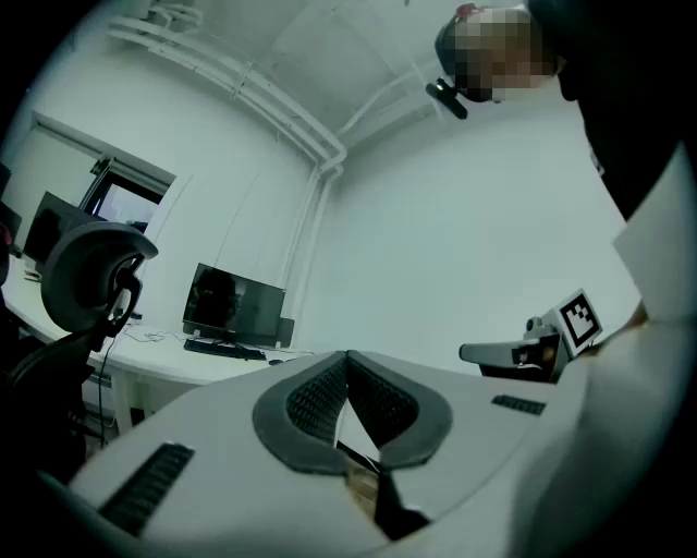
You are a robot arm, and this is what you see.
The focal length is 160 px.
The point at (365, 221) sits 158 centimeters from the camera.
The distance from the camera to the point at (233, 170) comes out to 109 centimeters.
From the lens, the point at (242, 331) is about 93 centimeters away.
